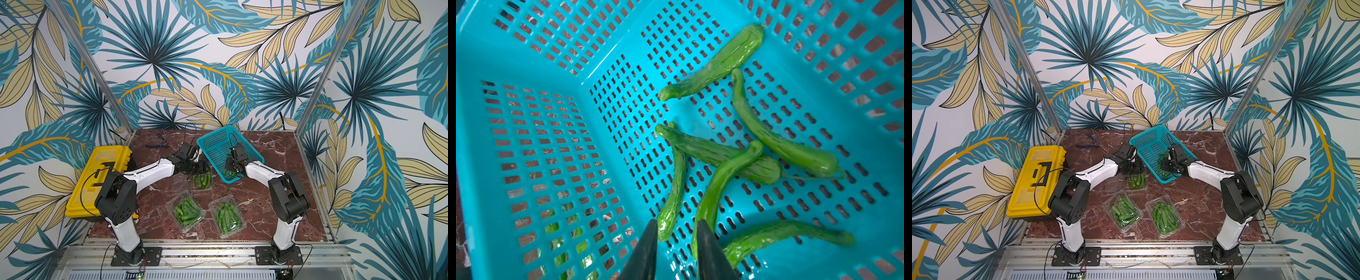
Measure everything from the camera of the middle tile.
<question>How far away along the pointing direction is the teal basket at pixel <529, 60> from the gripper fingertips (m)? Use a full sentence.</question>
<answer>In the pointing direction, the distance still to close between the jaws and the teal basket at pixel <529, 60> is 0.127 m.</answer>
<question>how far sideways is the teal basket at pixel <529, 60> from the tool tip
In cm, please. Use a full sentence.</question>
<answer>Seen from the wrist camera, the teal basket at pixel <529, 60> is offset from the fingertips by 16.4 cm left.</answer>
